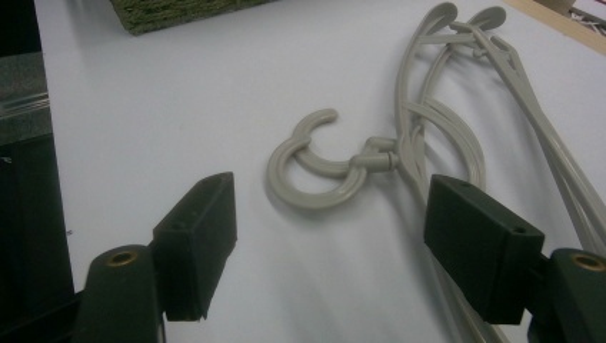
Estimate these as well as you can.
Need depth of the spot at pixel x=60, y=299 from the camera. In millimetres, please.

166

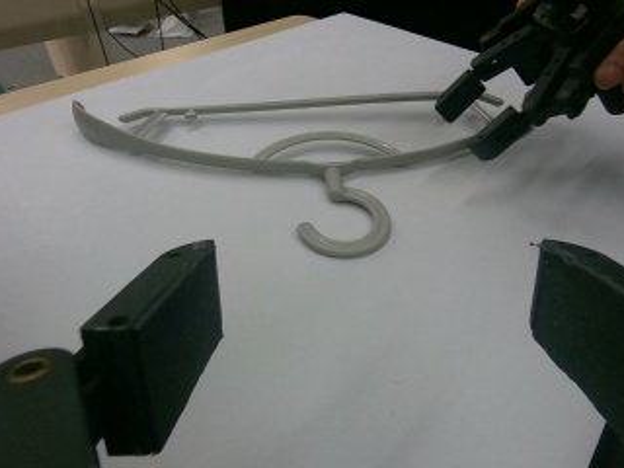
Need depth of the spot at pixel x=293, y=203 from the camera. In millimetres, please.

303

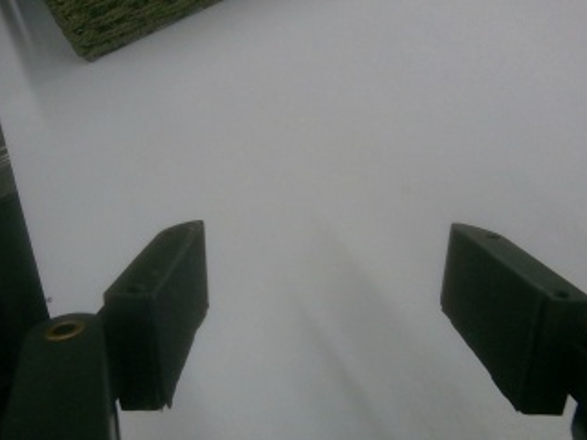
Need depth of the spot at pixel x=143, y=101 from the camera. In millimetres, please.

284

